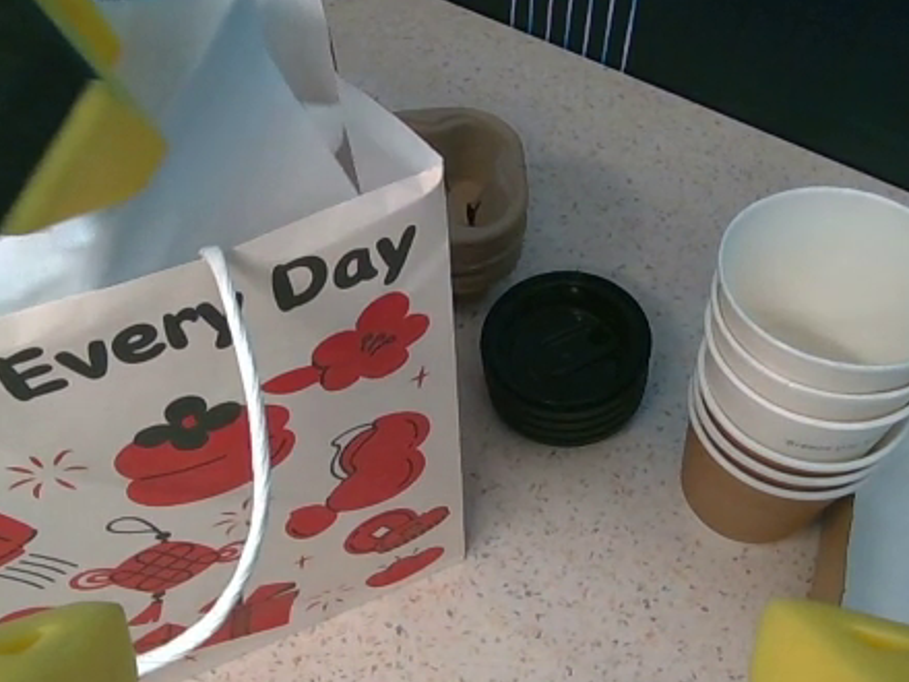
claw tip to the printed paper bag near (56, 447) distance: 17.0 centimetres
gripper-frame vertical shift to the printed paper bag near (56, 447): 5.4 centimetres down
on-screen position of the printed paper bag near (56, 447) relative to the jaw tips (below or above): above
